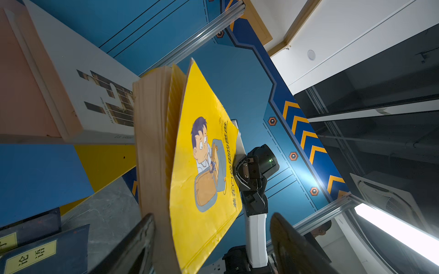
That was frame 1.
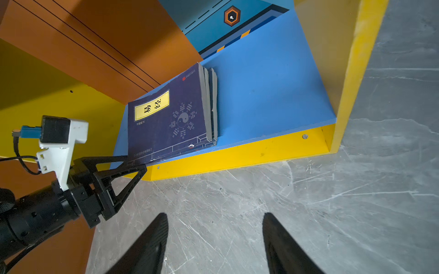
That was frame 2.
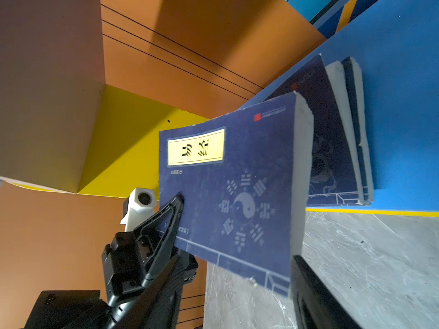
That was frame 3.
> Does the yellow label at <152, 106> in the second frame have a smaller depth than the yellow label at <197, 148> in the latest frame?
No.
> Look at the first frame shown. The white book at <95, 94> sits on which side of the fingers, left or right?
left
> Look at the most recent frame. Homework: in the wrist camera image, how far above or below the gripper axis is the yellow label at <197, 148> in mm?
5 up
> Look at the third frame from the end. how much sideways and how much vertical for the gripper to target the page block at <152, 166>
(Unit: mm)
38 to the left, 27 up
